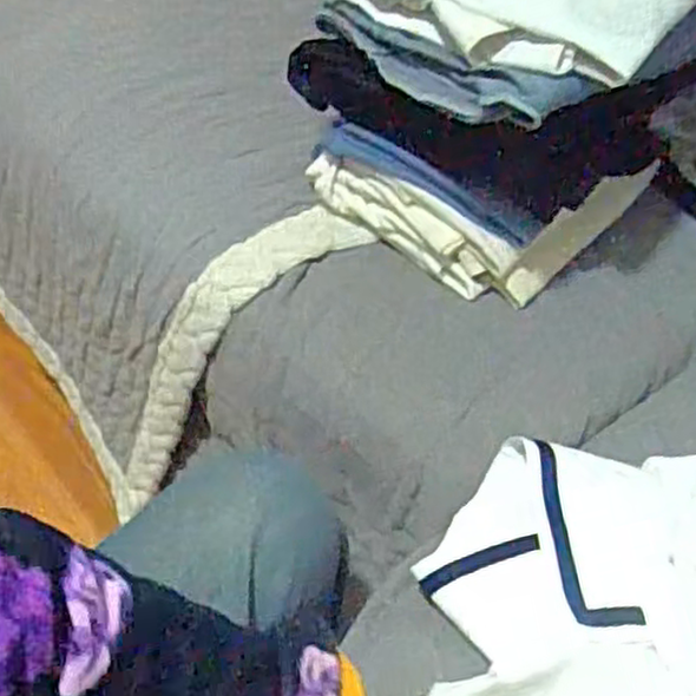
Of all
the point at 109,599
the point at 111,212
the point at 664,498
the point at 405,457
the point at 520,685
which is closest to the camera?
the point at 109,599

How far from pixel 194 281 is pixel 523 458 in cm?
29.3

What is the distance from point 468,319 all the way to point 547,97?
0.534 feet

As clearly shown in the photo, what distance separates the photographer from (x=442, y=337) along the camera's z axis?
598 mm

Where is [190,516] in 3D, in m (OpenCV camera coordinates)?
(-0.082, 0.088, 0.444)

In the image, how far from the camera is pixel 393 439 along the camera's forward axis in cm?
56.9

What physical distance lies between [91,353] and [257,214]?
0.826 feet

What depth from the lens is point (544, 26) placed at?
52.4 cm

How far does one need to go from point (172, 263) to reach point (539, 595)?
0.382 m

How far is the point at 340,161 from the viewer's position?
657 millimetres

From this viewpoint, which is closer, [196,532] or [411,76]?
[196,532]

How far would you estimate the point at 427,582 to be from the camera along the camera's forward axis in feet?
1.470

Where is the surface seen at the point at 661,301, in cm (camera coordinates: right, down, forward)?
(23.9, -3.5, 65.0)

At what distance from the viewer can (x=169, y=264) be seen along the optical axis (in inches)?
26.41

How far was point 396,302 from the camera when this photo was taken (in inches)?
24.21

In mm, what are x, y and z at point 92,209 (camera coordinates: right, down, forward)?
(-216, -117, 732)

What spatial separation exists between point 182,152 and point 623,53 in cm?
38.7

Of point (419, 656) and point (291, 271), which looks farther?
point (291, 271)

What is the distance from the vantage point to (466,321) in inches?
24.02

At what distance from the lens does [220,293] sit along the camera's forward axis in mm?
648

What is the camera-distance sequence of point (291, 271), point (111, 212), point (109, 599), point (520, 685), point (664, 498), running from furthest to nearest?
point (111, 212) → point (291, 271) → point (664, 498) → point (520, 685) → point (109, 599)

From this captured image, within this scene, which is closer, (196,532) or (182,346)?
(196,532)

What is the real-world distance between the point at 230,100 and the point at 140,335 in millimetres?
229
